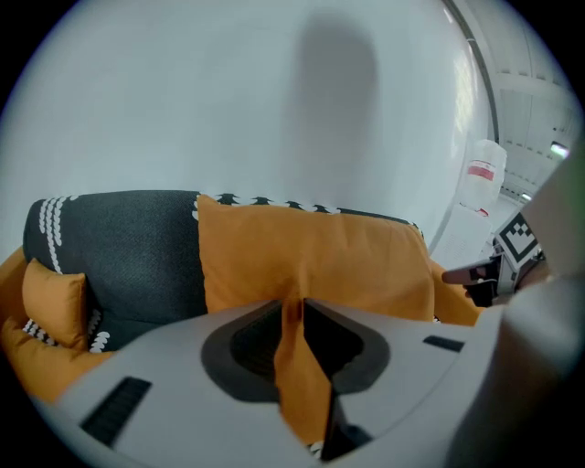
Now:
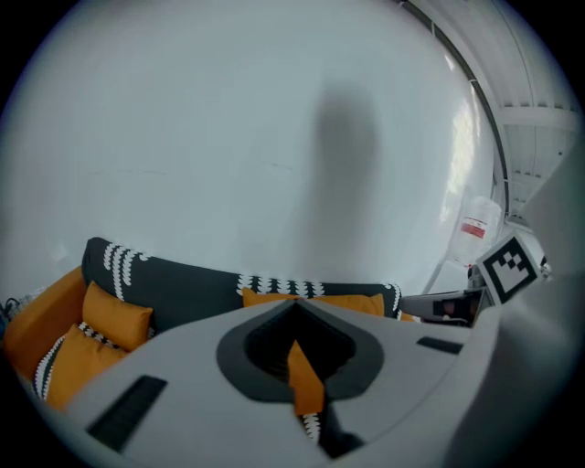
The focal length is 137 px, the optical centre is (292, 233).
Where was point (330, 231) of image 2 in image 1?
[345, 120]
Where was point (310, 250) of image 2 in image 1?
[318, 147]
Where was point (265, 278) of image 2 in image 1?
[246, 196]
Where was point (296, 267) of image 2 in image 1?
[298, 176]
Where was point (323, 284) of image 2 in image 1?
[340, 209]
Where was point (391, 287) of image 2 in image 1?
[413, 224]
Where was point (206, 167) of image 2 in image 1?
out of view
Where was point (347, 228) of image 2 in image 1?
[367, 123]
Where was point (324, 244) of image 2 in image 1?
[338, 139]
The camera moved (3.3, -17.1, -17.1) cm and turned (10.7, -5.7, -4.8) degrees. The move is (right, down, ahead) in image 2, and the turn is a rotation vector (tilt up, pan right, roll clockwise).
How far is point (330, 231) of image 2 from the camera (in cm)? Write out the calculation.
In image 1: (345, 120)
Lens distortion: too large to triangulate
Depth: about 42.3 cm
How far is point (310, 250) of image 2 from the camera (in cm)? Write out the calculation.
In image 1: (318, 147)
Lens distortion: too large to triangulate
Depth: about 43.2 cm
